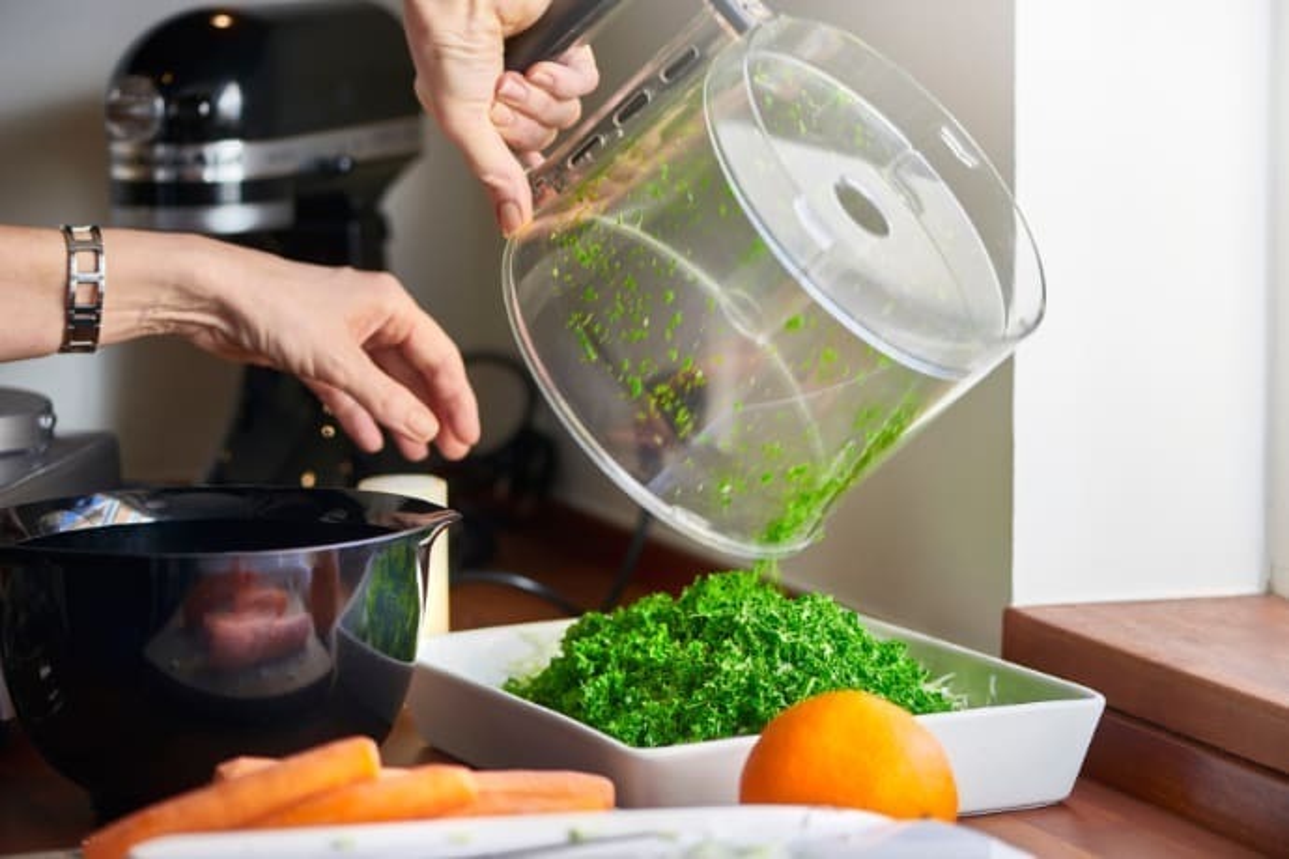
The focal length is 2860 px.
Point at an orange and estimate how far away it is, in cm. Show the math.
Pixel: (850, 759)
Endpoints: (751, 749), (951, 772)
Span in pixels = sqrt((951 - 751)^2 + (772 - 749)^2) = 201 px
Physical span ≈ 7.3 cm
Depth = focal length * physical span / span in pixels = 2860 * 7.3 / 201 = 103.9 cm
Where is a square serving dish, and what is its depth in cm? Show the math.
Pixel: (979, 740)
Endpoints: (408, 701), (1091, 734)
Span in pixels = sqrt((1091 - 408)^2 + (734 - 701)^2) = 684 px
Physical span ≈ 28.2 cm
Depth = focal length * physical span / span in pixels = 2860 * 28.2 / 684 = 117.9 cm
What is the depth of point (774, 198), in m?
1.085
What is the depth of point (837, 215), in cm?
109.6
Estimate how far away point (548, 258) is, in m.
1.187
